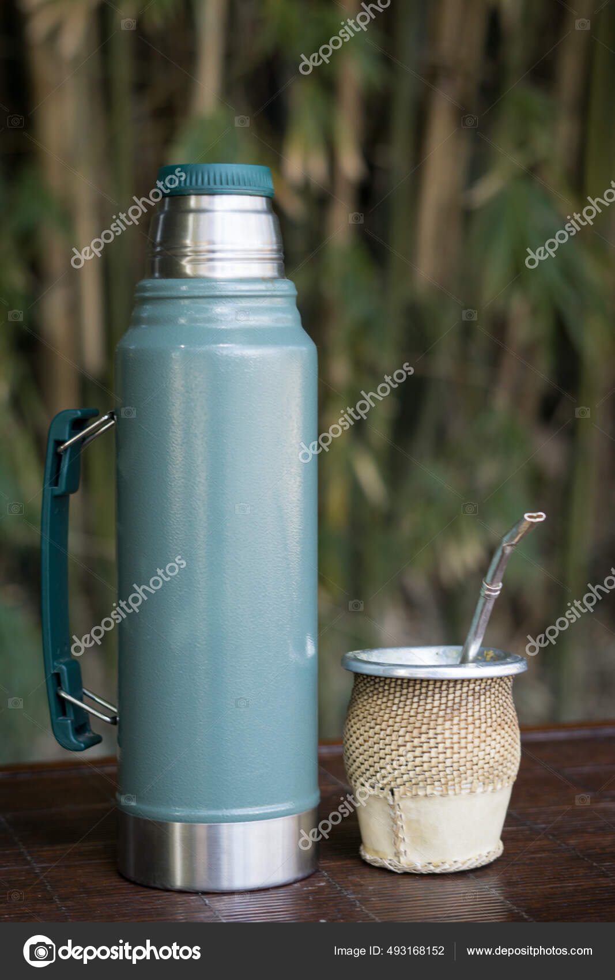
Planning a pinch grasp on the bombilla straw near <494, 584>: how wide is it? 1.0 centimetres
How far is the thermos handle near <58, 579> located from the thermos near <203, 551>? 11.8 centimetres
Before I go further, how long is the stainless steel base ring? 9.6 centimetres
In the real world, how long is the thermos handle near <58, 579>? 17.3 centimetres
What is the Euclidean distance between the bombilla straw near <494, 584> and the green plastic cap near <215, 179>? 24.1 centimetres
Longest visible extent of the woven straw cover? 8.6 centimetres
